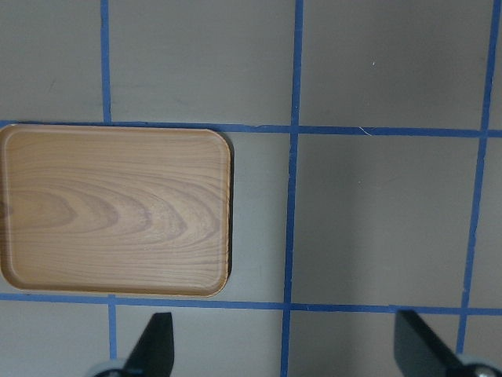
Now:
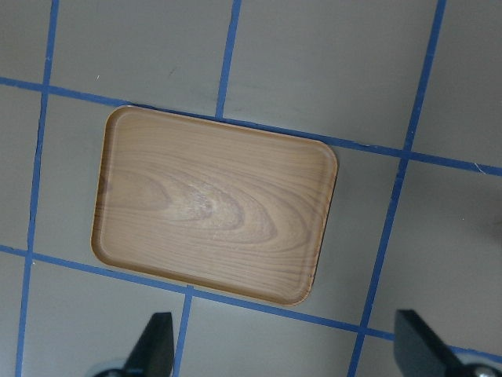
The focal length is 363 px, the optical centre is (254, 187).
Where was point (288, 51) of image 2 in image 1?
[163, 46]
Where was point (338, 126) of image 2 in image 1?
[225, 112]
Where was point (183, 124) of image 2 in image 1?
[72, 134]
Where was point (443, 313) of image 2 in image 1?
[359, 276]
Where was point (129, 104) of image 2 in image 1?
[14, 123]
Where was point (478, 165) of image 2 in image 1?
[363, 128]
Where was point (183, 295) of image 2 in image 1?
[106, 306]
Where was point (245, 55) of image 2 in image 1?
[122, 56]
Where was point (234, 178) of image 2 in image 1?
[134, 180]
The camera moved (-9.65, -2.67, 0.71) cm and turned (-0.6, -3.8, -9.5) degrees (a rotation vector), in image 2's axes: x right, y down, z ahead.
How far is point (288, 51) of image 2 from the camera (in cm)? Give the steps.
In image 1: (163, 46)
Lens distortion: small
Corrected for the turn = (163, 46) rotated by (0.6, 3.8, 9.5) degrees = (212, 32)
Disparity in x = 212 − 288 = -76 px
Pixels from centre = 212 − 254 = -42 px
Depth = (focal length × move right − pixels from centre × move ahead) / disparity = (363 × (-9.65) − (-42) × 0.71) / (-76) = (-3502.95 − (-29.82)) / (-76) = -3473.13 / (-76) = 45.7 cm
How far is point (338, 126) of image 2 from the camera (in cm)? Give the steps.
In image 1: (225, 112)
Lens distortion: small
Corrected for the turn = (225, 112) rotated by (0.6, 3.8, 9.5) degrees = (262, 106)
Disparity in x = 262 − 338 = -76 px
Pixels from centre = 262 − 254 = 8 px
Depth = (focal length × move right − pixels from centre × move ahead) / disparity = (363 × (-9.65) − 8 × 0.71) / (-76) = (-3502.95 − 5.68) / (-76) = -3508.63 / (-76) = 46.2 cm
